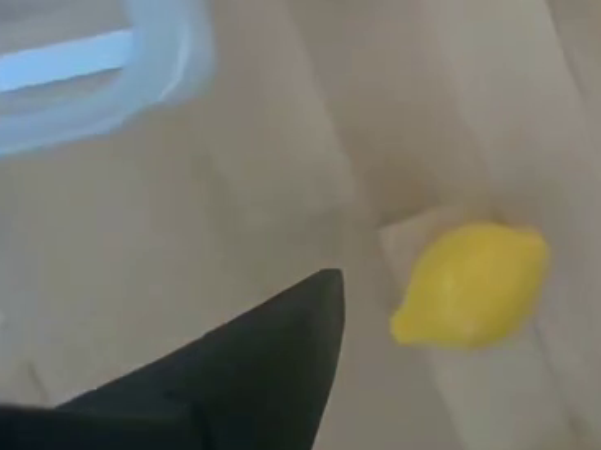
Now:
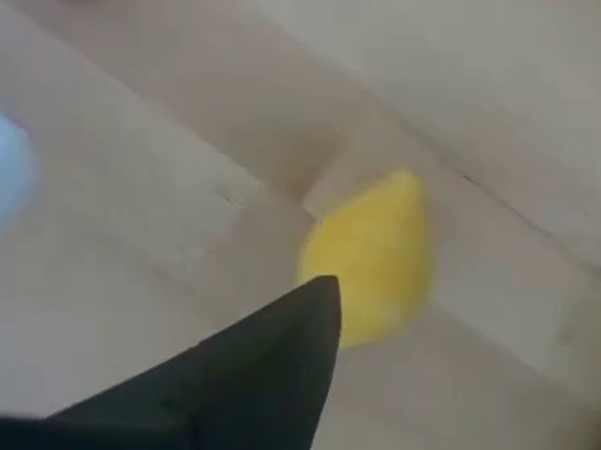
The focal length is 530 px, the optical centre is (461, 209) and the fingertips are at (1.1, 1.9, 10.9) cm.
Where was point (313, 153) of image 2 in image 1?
[414, 197]
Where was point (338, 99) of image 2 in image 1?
[459, 165]
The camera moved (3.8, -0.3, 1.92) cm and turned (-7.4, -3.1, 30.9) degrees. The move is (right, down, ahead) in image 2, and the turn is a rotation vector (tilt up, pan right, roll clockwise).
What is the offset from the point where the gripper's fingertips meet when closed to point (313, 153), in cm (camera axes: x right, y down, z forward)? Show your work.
Match in image 1: (414, 197)
Lens distortion: small
Without the rotation = (414, 197) rotated by (7.4, 3.1, -30.9) degrees = (424, 150)
Shift in x = 424 - 313 = 111 px
Pixels from centre = 424 - 461 = -37 px
Depth = (focal length · move right - pixels from centre · move ahead) / shift = (530 · 3.8 - (-37) · 1.92) / 111 = (2014 - (-71.04)) / 111 = 2085.04 / 111 = 18.8 cm
Right of the camera = (x - centre x) · depth / focal length = (313 - 461) · 18.8 / 530 = -5.2 cm
Down from the camera = (y - centre y) · depth / focal length = (153 - 209) · 18.8 / 530 = -2.0 cm
Offset = (right, down, depth) - fingertips = (-5.2, -2.0, 18.8) - (1.1, 1.9, 10.9) = (-6.3, -3.9, 7.9) cm
Would the fingertips close on that exact spot? no
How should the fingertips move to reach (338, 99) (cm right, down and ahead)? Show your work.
Match in image 1: (459, 165)
Lens distortion: small
Without the rotation = (459, 165) rotated by (7.4, 3.1, -30.9) degrees = (446, 98)
Shift in x = 446 - 338 = 108 px
Pixels from centre = 446 - 461 = -15 px
Depth = (focal length · move right - pixels from centre · move ahead) / shift = (530 · 3.8 - (-15) · 1.92) / 108 = (2014 - (-28.8)) / 108 = 2042.8 / 108 = 18.9 cm
Right of the camera = (x - centre x) · depth / focal length = (338 - 461) · 18.9 / 530 = -4.4 cm
Down from the camera = (y - centre y) · depth / focal length = (99 - 209) · 18.9 / 530 = -3.9 cm
Offset = (right, down, depth) - fingertips = (-4.4, -3.9, 18.9) - (1.1, 1.9, 10.9) = (-5.5, -5.8, 8.0) cm
Would the fingertips close on that exact spot? no
